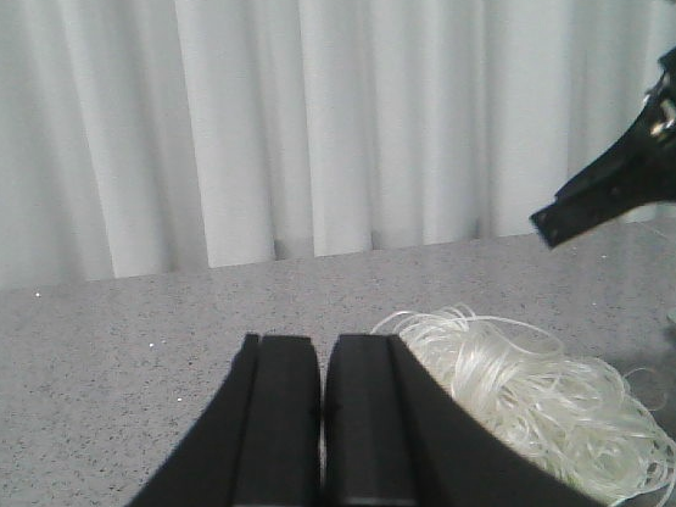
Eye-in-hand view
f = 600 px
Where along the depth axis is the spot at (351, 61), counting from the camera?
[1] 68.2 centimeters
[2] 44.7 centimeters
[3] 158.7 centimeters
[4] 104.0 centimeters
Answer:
[1] 68.2 centimeters
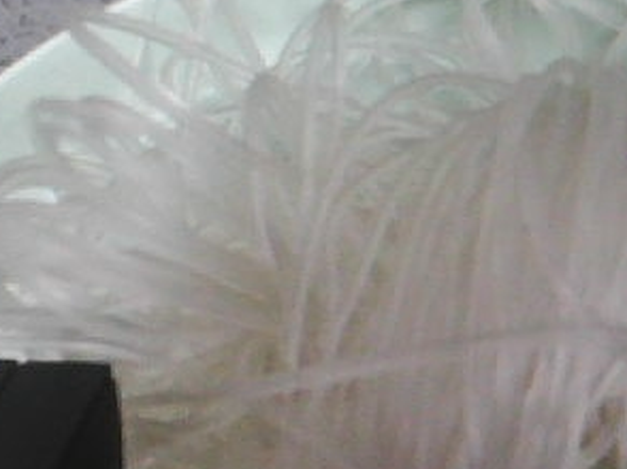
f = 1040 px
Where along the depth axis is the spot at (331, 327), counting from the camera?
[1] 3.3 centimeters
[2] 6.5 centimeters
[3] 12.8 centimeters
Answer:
[3] 12.8 centimeters
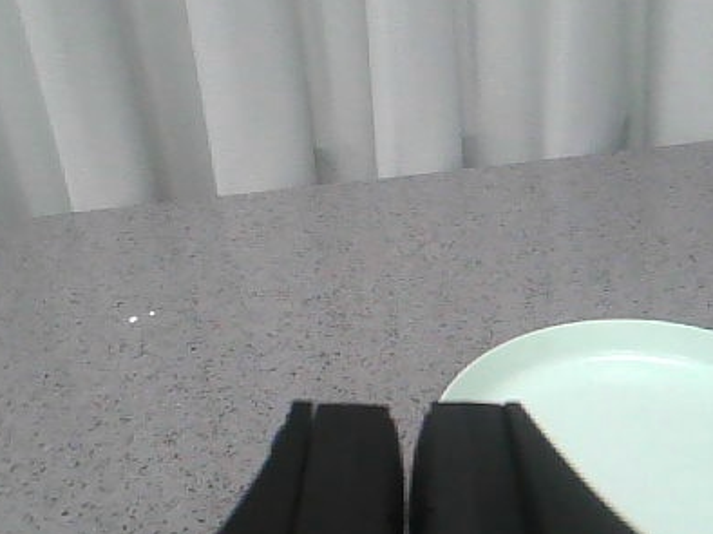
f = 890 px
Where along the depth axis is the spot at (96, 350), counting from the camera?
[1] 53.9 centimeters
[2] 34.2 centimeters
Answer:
[1] 53.9 centimeters
